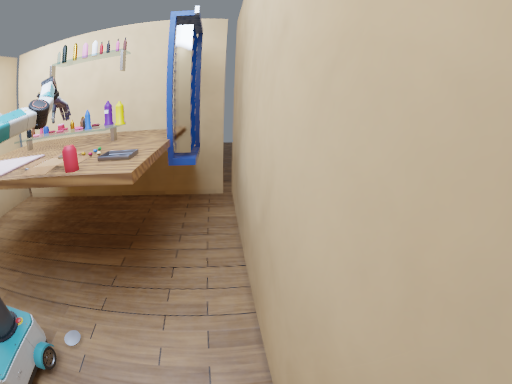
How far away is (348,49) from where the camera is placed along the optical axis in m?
0.26

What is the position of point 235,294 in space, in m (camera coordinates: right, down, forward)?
(-0.114, 0.572, 1.214)

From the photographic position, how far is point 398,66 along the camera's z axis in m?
0.18

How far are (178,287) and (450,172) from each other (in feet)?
4.47

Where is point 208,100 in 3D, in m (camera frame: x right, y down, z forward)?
(-0.478, -0.921, 2.195)

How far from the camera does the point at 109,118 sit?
1570mm

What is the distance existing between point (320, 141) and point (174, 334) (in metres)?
1.05

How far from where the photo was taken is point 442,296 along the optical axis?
136 millimetres

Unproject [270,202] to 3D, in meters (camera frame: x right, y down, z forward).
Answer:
(0.047, 0.034, 0.760)

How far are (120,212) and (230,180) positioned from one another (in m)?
1.46

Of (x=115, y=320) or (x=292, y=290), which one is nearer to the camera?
(x=292, y=290)

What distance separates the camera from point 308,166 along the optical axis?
43.8 centimetres

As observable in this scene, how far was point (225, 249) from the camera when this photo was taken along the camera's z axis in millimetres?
1616

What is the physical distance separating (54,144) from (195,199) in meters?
1.56

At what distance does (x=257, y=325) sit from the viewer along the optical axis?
1017mm

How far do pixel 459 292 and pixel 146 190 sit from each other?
8.828ft

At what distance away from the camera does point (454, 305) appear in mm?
122

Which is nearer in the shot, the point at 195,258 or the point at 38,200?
the point at 195,258

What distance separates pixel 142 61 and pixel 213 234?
72.79 inches

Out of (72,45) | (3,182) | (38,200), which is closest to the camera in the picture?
(3,182)

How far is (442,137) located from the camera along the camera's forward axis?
14.3 centimetres

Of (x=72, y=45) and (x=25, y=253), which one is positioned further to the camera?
(x=72, y=45)

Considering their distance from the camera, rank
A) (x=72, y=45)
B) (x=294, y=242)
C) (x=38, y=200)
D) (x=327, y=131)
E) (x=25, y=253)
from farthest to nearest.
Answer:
1. (x=38, y=200)
2. (x=72, y=45)
3. (x=25, y=253)
4. (x=294, y=242)
5. (x=327, y=131)
